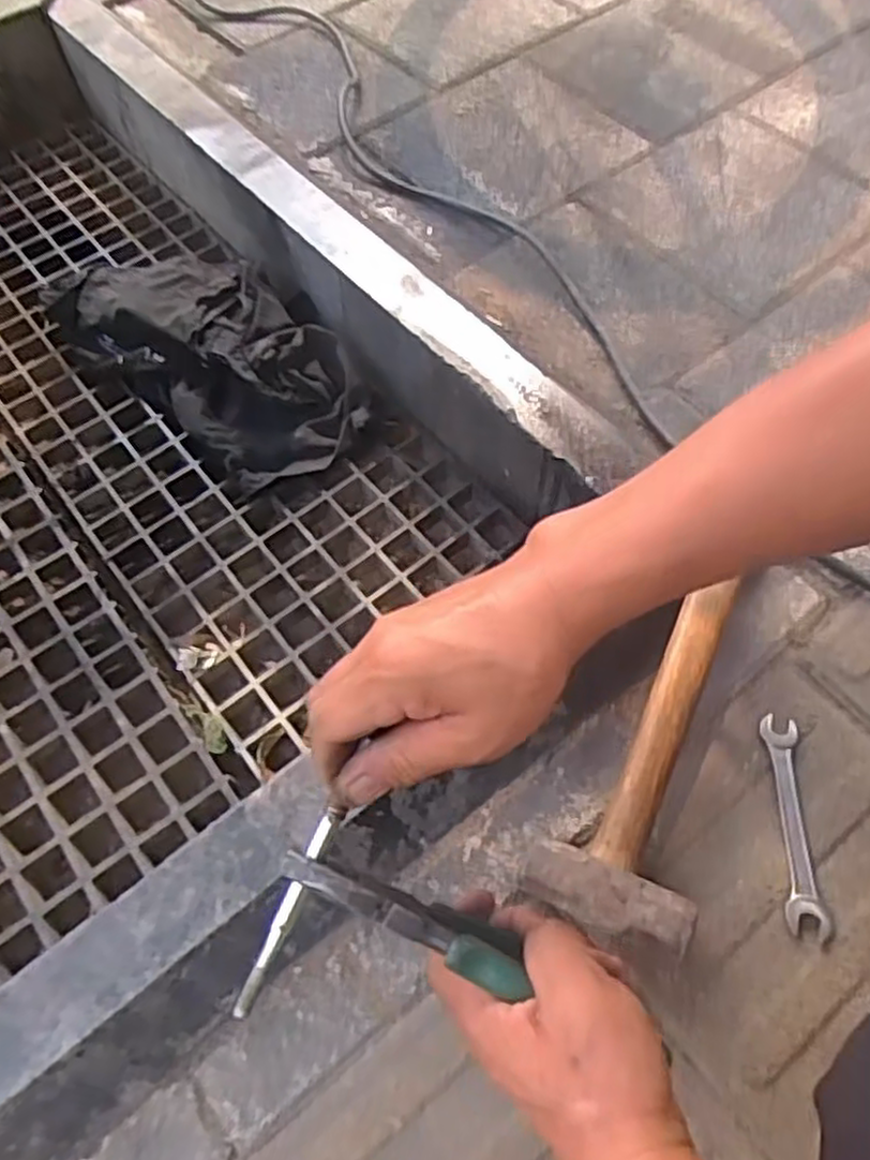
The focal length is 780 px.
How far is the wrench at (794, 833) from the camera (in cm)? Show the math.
Edges: (772, 713), (810, 928)
True size across the line of sight ≈ 15.1 cm
Size in pixels = √((810 − 772)² + (928 − 713)²) = 218 px
Depth = focal length × true size ÷ size in pixels = 780 × 15.1 ÷ 218 = 54.0 cm
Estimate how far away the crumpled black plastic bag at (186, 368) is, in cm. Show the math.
Edges: (89, 264), (326, 469)
True size across the line of sight ≈ 32.7 cm
Size in pixels = √((326 − 89)² + (469 − 264)²) = 313 px
Depth = focal length × true size ÷ size in pixels = 780 × 32.7 ÷ 313 = 81.5 cm
